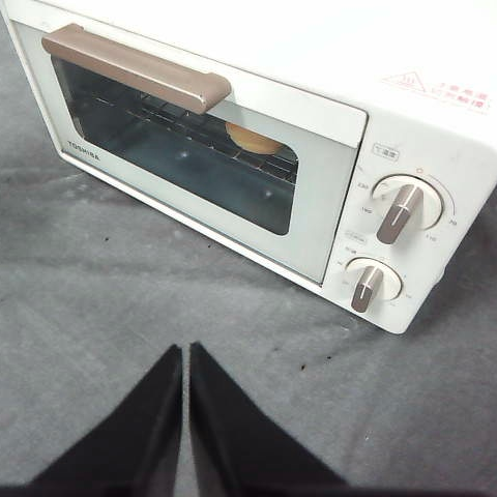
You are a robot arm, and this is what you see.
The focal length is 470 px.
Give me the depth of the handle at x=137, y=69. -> about 285 millimetres
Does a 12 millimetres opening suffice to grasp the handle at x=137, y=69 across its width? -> no
